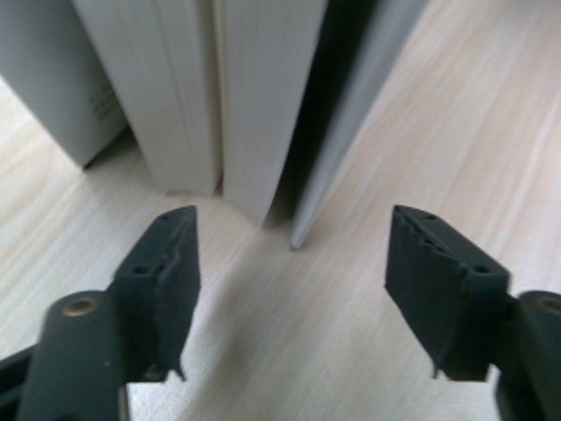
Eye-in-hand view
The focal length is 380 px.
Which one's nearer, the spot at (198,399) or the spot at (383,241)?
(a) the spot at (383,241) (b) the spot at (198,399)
b
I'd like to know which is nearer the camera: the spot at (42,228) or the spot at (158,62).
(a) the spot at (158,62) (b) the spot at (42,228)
a
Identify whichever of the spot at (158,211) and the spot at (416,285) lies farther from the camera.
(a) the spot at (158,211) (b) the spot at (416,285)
a
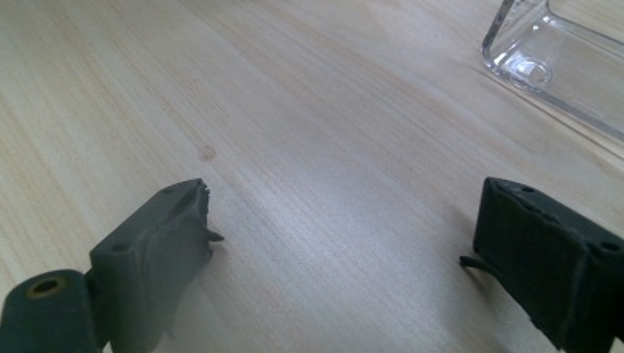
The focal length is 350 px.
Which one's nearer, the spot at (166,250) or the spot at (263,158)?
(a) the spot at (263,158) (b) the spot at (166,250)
b
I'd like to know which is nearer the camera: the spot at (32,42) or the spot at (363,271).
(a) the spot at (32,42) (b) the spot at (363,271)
b
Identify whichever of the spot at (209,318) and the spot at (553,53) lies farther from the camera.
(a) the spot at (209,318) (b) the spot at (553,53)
b
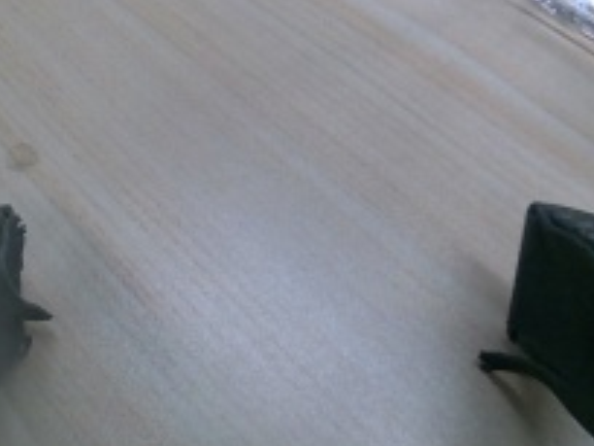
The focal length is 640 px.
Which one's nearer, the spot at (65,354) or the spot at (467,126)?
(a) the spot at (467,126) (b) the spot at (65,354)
b
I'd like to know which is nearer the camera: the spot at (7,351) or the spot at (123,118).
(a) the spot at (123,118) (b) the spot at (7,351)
b
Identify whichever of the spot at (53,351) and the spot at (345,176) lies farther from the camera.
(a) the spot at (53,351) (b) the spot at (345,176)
b
